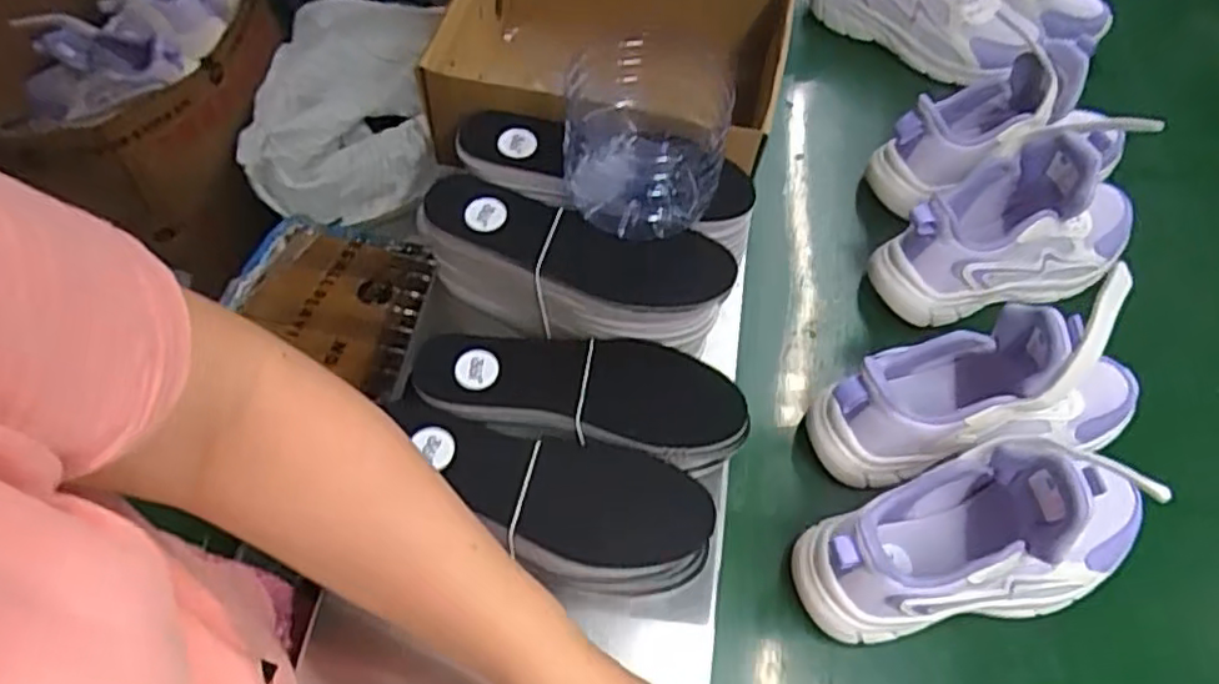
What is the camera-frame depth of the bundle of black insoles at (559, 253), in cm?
55.1
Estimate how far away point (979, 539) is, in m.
0.432
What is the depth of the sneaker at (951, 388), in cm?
51.9
